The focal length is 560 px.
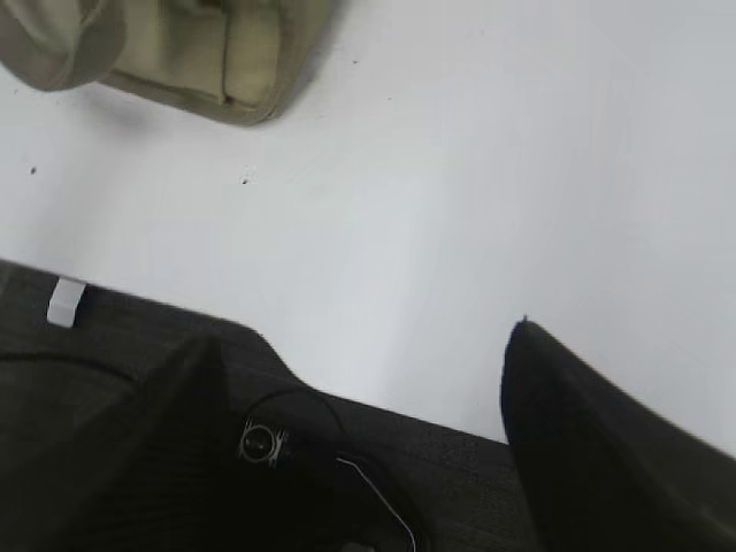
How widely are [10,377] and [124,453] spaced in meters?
1.28

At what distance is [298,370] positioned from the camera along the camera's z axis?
0.33m

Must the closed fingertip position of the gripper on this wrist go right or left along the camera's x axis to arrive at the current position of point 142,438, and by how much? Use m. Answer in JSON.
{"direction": "left", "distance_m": 0.031}

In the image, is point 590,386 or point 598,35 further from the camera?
point 598,35

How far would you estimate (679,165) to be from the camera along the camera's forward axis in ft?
1.08

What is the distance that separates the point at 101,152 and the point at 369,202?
187 mm

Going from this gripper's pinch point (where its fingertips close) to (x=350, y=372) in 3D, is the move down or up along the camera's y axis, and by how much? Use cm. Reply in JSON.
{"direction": "down", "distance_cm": 4.1}

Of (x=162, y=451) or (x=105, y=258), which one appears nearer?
(x=162, y=451)

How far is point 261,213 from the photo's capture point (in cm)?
35.6

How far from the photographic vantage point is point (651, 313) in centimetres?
31.0

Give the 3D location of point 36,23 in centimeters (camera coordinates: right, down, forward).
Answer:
(-18.9, -13.1, 32.1)

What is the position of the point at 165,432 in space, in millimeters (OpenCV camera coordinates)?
(-32, 28, 89)

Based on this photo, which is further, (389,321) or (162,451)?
(389,321)

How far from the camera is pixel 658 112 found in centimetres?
34.1

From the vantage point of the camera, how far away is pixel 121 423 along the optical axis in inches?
3.27

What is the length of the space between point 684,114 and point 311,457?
2.613ft

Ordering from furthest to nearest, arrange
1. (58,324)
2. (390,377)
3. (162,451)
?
1. (58,324)
2. (390,377)
3. (162,451)

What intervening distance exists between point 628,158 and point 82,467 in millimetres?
335

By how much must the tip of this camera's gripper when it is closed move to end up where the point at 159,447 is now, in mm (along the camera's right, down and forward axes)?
(-31, 4, -34)

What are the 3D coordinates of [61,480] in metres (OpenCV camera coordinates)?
(-0.038, 0.027, 0.069)

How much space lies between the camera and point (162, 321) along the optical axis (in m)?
1.12

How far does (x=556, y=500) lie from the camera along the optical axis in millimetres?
95

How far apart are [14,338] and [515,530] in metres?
1.03

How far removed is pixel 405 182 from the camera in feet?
1.15

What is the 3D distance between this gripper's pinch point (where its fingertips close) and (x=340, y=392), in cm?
20.5

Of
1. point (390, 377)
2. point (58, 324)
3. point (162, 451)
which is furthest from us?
point (58, 324)

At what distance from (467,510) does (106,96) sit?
85.4 centimetres
